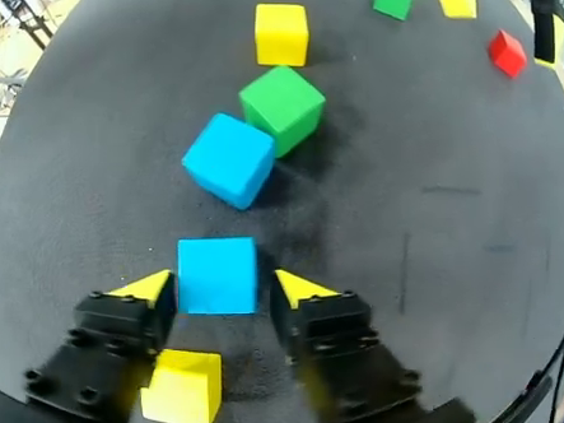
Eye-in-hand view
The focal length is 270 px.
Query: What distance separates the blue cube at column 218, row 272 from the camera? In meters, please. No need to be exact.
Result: Seen from the camera, the blue cube at column 218, row 272 lies at a depth of 0.10 m.
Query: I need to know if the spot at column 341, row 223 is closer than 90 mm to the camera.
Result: no
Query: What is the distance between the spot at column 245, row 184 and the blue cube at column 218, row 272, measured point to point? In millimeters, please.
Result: Measured in 3D, the distance from the spot at column 245, row 184 to the blue cube at column 218, row 272 is 37 mm.
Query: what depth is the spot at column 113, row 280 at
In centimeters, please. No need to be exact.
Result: The z-distance from the camera to the spot at column 113, row 280 is 12 cm.
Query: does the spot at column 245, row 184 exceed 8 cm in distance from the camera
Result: yes
